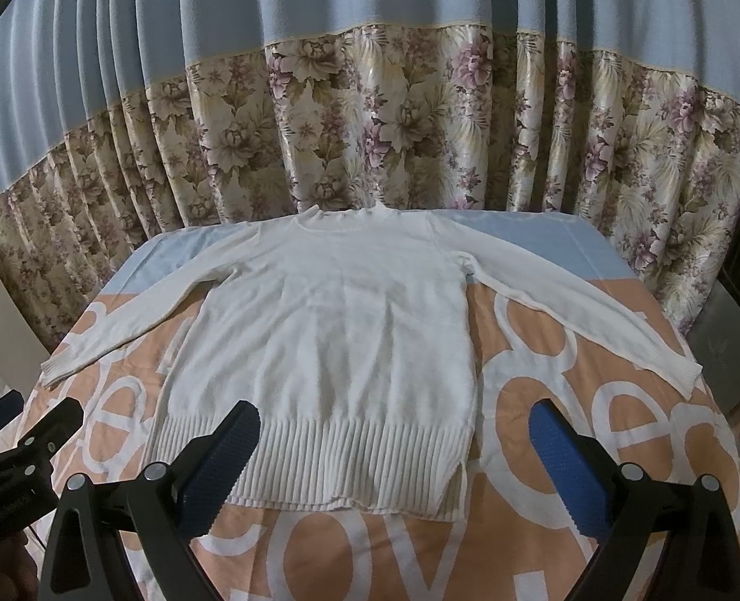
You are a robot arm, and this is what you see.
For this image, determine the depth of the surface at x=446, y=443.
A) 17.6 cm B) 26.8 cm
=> B
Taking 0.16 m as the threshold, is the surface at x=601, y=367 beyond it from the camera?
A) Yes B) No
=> A
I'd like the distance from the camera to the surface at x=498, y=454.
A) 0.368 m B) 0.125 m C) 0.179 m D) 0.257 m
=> D
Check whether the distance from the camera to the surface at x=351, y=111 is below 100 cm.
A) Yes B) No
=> A
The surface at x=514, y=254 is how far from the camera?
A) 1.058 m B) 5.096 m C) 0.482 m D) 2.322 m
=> C
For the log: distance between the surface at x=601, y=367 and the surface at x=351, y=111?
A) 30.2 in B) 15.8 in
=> A
